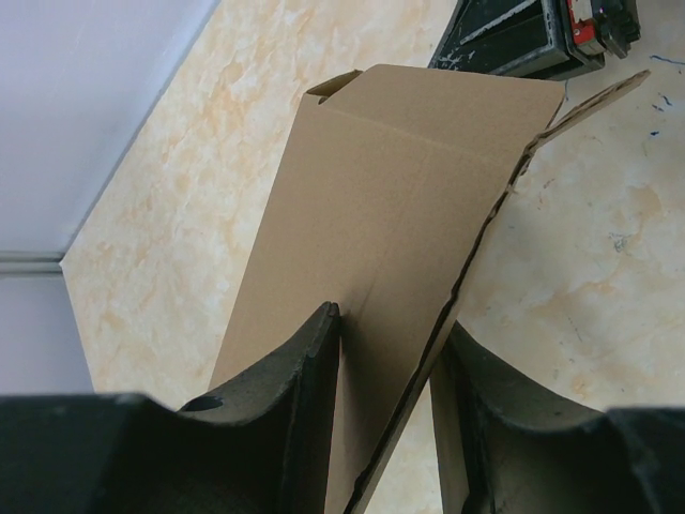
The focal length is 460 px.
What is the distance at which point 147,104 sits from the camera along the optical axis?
59.2cm

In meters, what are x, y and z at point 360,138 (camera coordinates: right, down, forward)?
(0.007, -0.046, 0.180)

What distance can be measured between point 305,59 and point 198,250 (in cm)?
23.1

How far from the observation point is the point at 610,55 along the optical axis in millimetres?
253

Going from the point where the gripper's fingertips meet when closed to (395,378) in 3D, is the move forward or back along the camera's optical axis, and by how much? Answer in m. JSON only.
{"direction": "back", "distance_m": 0.018}

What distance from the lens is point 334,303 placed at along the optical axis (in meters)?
0.154

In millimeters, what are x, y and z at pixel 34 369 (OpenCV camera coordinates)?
(-433, 160, 690)

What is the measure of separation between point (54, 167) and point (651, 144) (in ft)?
2.237

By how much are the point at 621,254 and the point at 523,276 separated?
0.058m

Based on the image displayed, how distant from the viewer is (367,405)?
0.136 m

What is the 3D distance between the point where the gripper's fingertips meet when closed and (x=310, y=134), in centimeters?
9.8

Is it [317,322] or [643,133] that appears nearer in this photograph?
[317,322]

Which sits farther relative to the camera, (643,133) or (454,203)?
(643,133)

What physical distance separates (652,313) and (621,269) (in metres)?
0.029

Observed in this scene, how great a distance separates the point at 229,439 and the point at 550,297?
0.872 feet

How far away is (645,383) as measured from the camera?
0.785ft

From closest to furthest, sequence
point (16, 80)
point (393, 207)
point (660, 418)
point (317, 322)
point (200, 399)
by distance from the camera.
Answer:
1. point (660, 418)
2. point (200, 399)
3. point (317, 322)
4. point (393, 207)
5. point (16, 80)

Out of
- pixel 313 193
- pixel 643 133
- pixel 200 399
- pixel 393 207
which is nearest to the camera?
pixel 200 399

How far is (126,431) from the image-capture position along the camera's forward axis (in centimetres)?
3.5

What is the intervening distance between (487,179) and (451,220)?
0.015 metres

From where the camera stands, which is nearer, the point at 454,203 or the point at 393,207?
the point at 454,203

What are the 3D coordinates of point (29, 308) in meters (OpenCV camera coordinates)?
(-0.468, 0.078, 0.734)

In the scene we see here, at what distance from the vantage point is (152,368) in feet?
1.885

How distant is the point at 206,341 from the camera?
504 mm

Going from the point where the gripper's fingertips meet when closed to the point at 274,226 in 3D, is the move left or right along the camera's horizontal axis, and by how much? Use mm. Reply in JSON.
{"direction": "left", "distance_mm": 44}

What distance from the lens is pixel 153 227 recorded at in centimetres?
57.9

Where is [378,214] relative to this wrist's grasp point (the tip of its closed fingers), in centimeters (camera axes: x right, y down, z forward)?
(-0.1, -3.4, 1.1)
